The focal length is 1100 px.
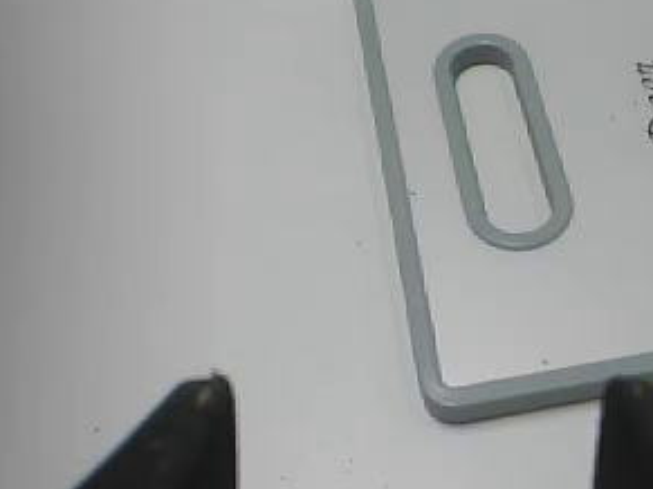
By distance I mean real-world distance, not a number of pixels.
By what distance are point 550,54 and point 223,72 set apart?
0.138 m

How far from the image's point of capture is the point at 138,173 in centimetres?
44.2

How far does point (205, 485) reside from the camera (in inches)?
4.21

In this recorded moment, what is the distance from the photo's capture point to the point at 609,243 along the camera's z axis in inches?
15.17

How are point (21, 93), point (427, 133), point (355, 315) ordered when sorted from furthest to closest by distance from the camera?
point (21, 93), point (427, 133), point (355, 315)

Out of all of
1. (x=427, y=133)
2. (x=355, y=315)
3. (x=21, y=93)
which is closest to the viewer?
(x=355, y=315)

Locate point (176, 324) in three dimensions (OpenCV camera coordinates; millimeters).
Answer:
(-53, 28, 399)

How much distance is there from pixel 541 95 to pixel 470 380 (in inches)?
5.06

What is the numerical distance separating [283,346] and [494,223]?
8.8 cm

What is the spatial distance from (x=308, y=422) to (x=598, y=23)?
0.677 feet

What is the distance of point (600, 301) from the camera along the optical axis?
37.2 centimetres

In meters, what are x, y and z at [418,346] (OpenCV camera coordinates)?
(0.031, 0.034, 0.374)

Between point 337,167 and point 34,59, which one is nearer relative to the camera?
point 337,167

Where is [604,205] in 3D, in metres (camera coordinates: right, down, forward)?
(0.101, -0.014, 0.395)

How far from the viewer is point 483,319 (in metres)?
0.376

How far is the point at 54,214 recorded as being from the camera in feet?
1.430

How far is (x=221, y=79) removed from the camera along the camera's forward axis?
0.466 m

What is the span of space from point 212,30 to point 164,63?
0.027 metres

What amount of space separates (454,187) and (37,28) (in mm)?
213

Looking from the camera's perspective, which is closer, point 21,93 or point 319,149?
point 319,149

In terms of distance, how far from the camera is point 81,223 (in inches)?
17.01

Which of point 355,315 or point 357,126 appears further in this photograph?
point 357,126

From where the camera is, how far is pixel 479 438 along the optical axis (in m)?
0.357
